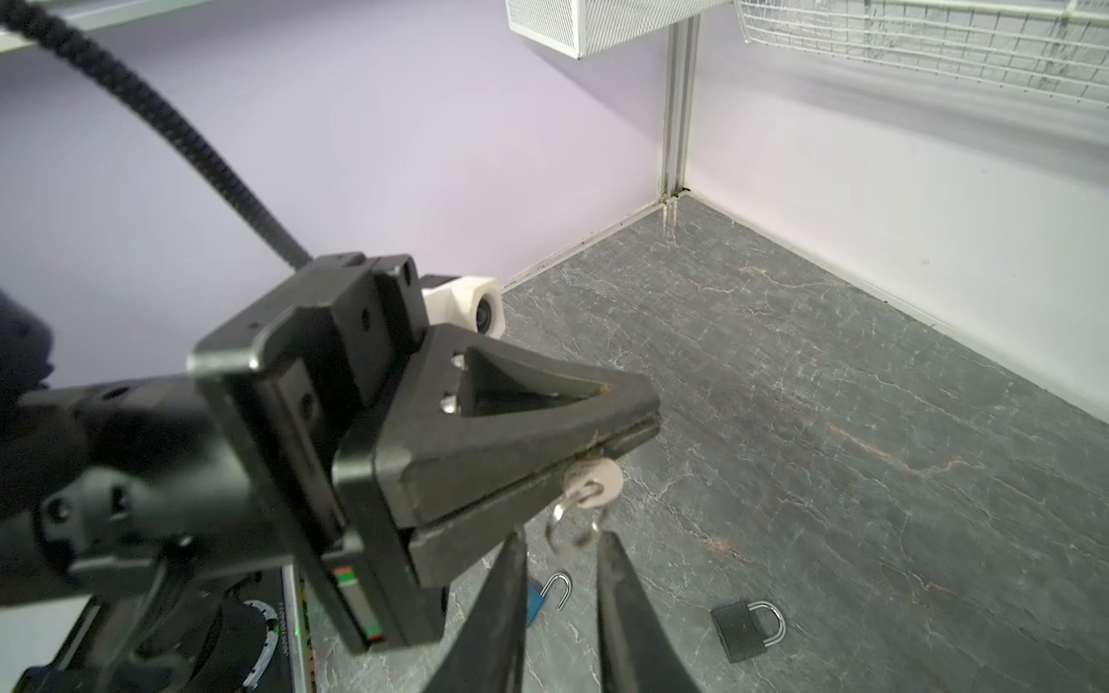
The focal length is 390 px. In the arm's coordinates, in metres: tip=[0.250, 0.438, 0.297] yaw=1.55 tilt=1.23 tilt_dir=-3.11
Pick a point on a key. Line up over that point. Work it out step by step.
Key: at (591, 477)
Where the gripper would land: (612, 674)
Offset right in the picture ~ 0.010 m, ignoring height (the point only appears left of the landing spot because of the viewpoint)
Offset up in the picture ~ 0.017 m
Picture right, in the arm's axes = (cos(yaw), sin(yaw)) = (cos(1.55), sin(1.55)) = (0.021, 1.000)
Picture up, in the arm's axes = (-sin(yaw), cos(yaw)) = (-1.000, 0.021)
Move = offset right * picture right + offset up * picture up = 0.010 * (0.021, 1.000) + 0.017 * (-1.000, 0.021) = (-0.017, 0.010) m
Goal = tip + move = (0.250, 0.438) + (-0.017, 0.010) = (0.233, 0.448) m
Length of the move = sqrt((-0.017)**2 + 0.010**2) = 0.01972 m
Lined up already (within 0.02 m)? 0.01972 < 0.02, so yes
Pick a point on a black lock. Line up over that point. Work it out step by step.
Black lock: at (744, 629)
Where the gripper would land: (612, 674)
Offset right in the picture ~ 0.104 m
Offset up in the picture ~ 0.021 m
Picture right, in the arm's axes = (cos(yaw), sin(yaw)) = (cos(1.55), sin(1.55)) = (0.021, 1.000)
Picture up, in the arm's axes = (-sin(yaw), cos(yaw)) = (-1.000, 0.021)
Move = offset right * picture right + offset up * picture up = 0.104 * (0.021, 1.000) + 0.021 * (-1.000, 0.021) = (-0.019, 0.104) m
Goal = tip + move = (0.250, 0.438) + (-0.019, 0.104) = (0.231, 0.542) m
Length of the move = sqrt((-0.019)**2 + 0.104**2) = 0.106 m
Lined up already (within 0.02 m)? 0.106 >= 0.02, so no
